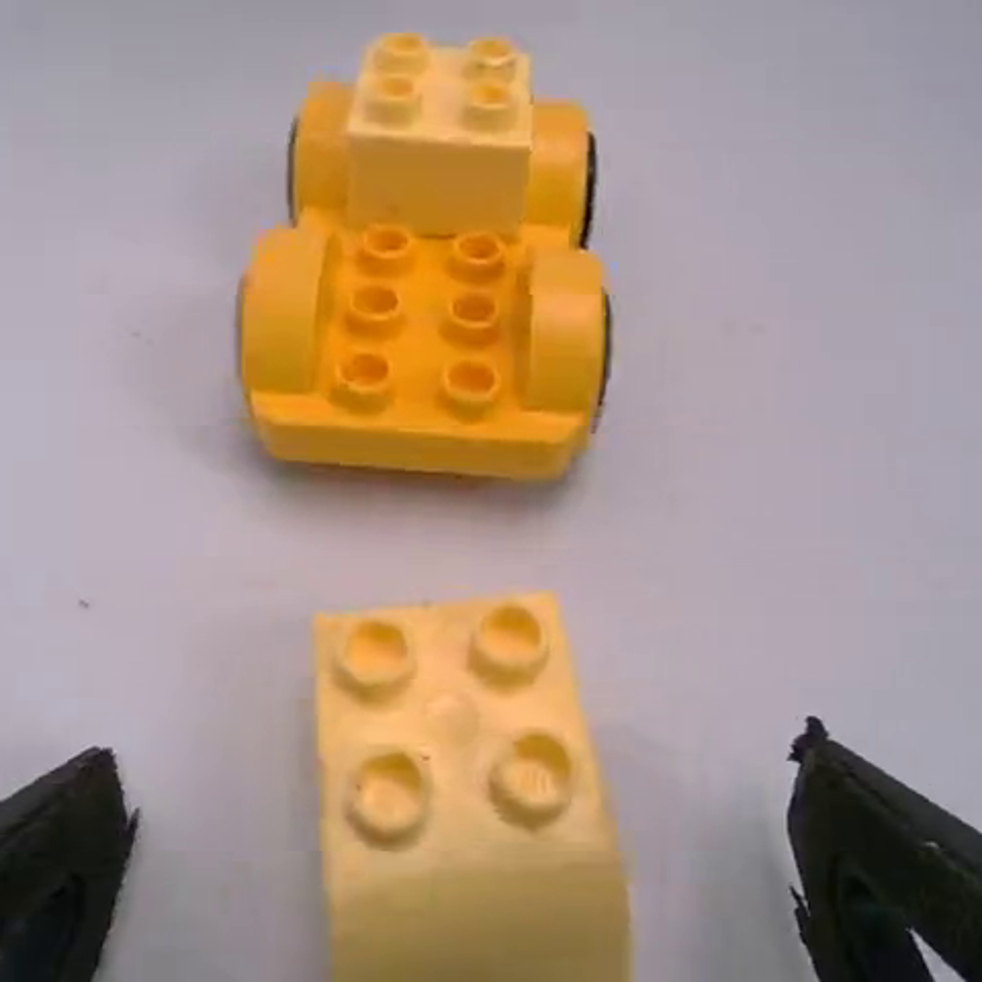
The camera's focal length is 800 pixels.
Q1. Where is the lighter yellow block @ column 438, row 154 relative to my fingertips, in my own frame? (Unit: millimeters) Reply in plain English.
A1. Roughly 3 mm left, 66 mm up and 78 mm forward.

